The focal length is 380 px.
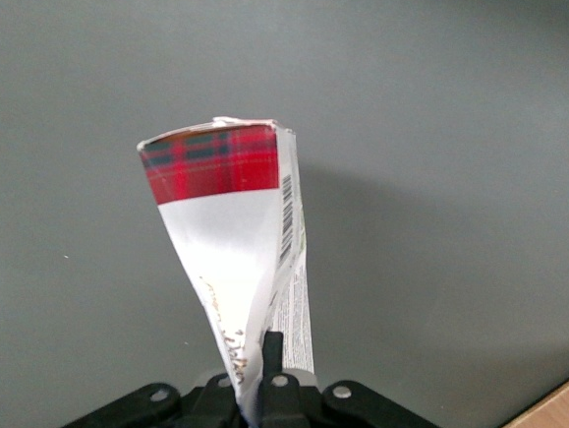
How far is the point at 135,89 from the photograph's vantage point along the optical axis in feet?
1.664

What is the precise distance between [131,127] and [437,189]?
17.07 inches

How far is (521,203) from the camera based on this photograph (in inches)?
21.11

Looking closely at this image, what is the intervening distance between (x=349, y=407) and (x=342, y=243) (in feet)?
1.557

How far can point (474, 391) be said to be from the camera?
0.650 meters

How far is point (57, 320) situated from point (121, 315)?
0.114m

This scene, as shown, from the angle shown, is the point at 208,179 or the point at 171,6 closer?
the point at 208,179

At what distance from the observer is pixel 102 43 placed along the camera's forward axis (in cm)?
49.0

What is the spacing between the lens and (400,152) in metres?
0.520

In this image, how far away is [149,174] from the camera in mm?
111

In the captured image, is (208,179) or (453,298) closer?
(208,179)

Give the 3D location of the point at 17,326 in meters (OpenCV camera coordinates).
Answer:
(-0.460, 0.193, 0.648)

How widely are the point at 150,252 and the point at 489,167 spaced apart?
0.509 m

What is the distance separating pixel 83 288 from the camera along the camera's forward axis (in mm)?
616

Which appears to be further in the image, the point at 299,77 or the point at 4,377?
the point at 4,377

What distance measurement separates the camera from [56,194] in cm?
56.3

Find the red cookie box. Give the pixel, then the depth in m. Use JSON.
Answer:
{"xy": [232, 252], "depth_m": 0.111}

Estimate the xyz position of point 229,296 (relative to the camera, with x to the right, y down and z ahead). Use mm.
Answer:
(-16, 24, 111)
